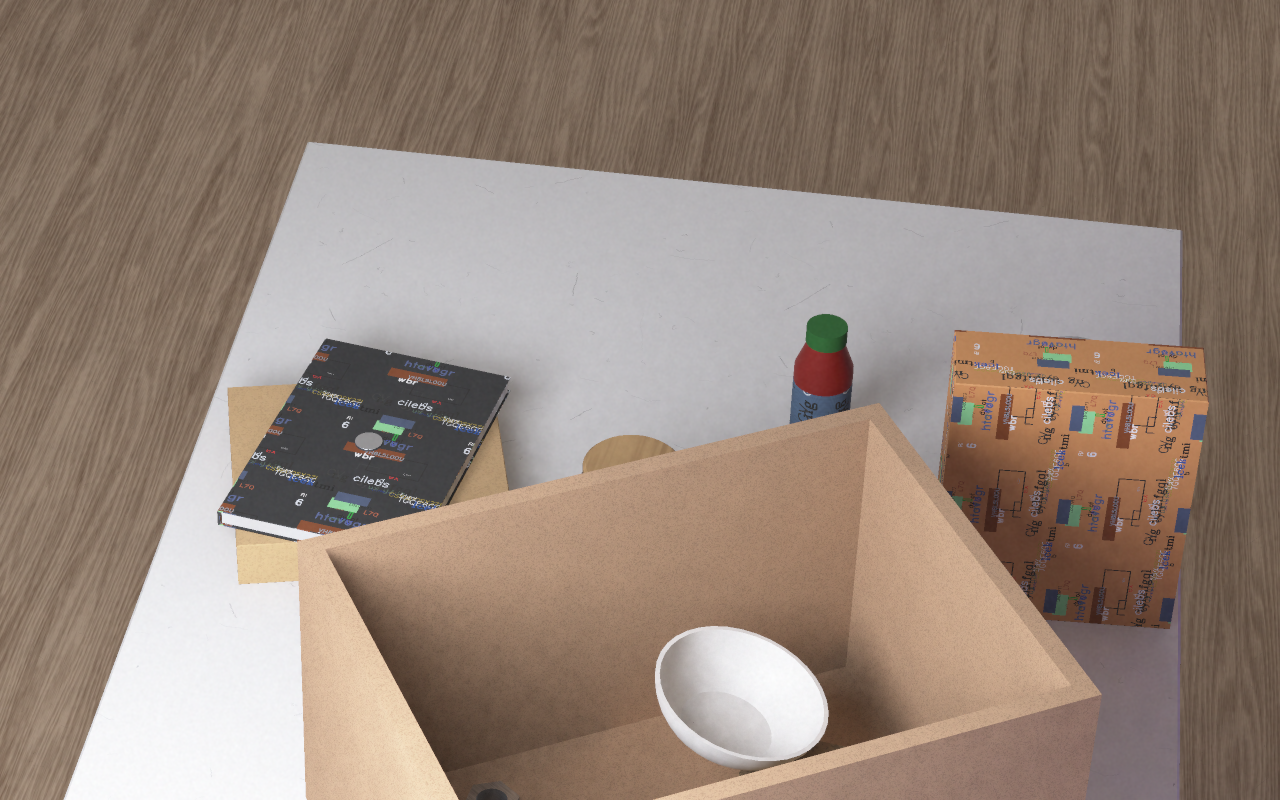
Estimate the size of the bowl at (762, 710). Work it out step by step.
True size ≈ 11.5 cm
Opposite edges: (658, 659), (819, 739)
Size in pixels = √((819 - 658)² + (739 - 659)²) = 180 px
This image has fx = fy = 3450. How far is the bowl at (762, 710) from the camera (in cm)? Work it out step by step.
Depth = focal length × true size / size in pixels = 3450 × 11.5 / 180 = 220.4 cm
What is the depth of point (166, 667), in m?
2.356
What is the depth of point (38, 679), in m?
3.263
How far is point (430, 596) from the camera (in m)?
2.180
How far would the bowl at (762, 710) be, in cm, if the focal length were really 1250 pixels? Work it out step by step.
Depth = focal length × true size / size in pixels = 1250 × 11.5 / 180 = 79.9 cm
